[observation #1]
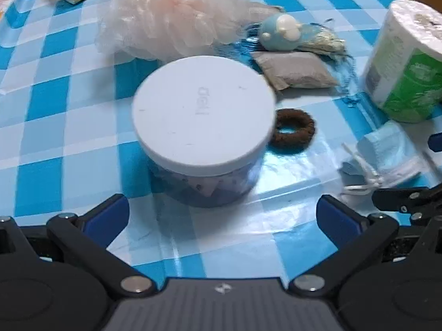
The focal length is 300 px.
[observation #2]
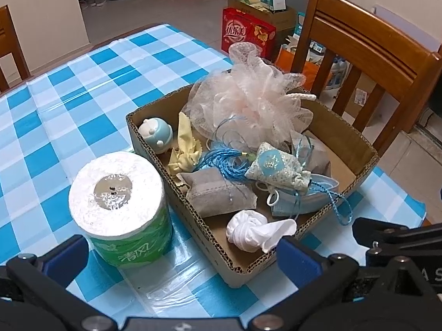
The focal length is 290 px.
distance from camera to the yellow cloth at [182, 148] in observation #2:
37.9 centimeters
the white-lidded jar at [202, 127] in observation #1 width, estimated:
9.5 centimeters
